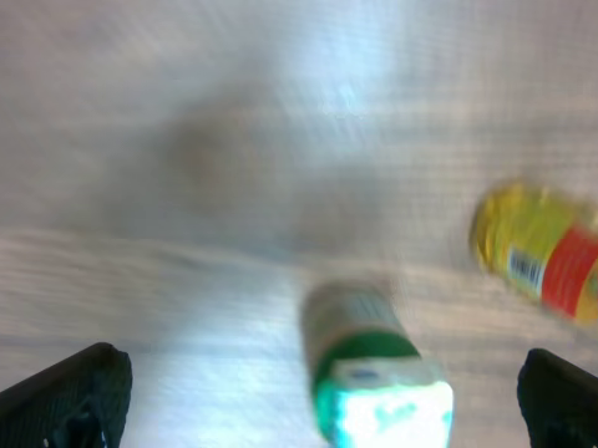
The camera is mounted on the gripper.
distance camera to the surface at (x=510, y=372): 12.3 inches
lens-to-surface at (x=394, y=265) distance: 11.0 inches
the surface at (x=94, y=179) distance to camera: 9.8 inches
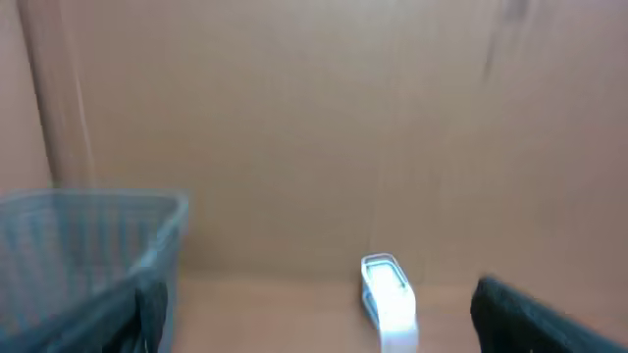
distance camera to the surface at (x=64, y=212): 20.9 inches
lens-to-surface at (x=411, y=260) distance: 30.0 inches
the surface at (x=221, y=14) distance to camera: 24.1 inches
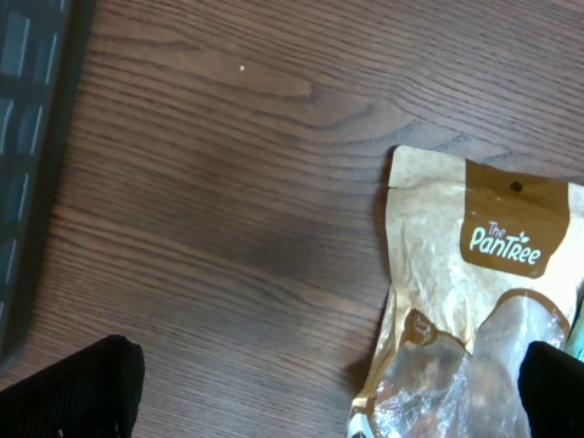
distance camera to the surface at (x=436, y=84): 9.3 inches
lens-to-surface at (x=265, y=169) distance: 10.0 inches
the surface at (x=258, y=78) distance to camera: 9.7 inches
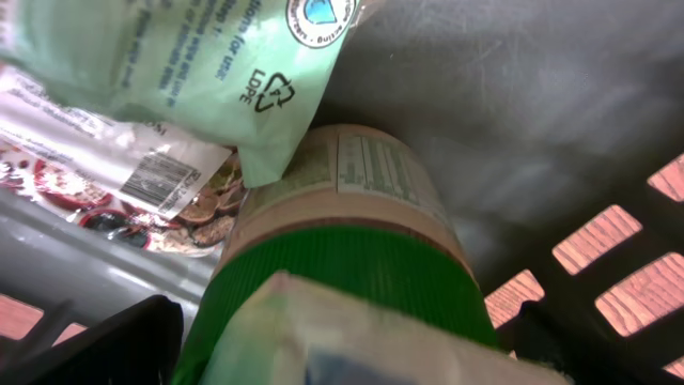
distance camera to the surface at (x=215, y=42): 2.4 inches
lens-to-surface at (x=574, y=225) distance: 4.9 inches
the surface at (x=400, y=174) distance to camera: 3.7 inches
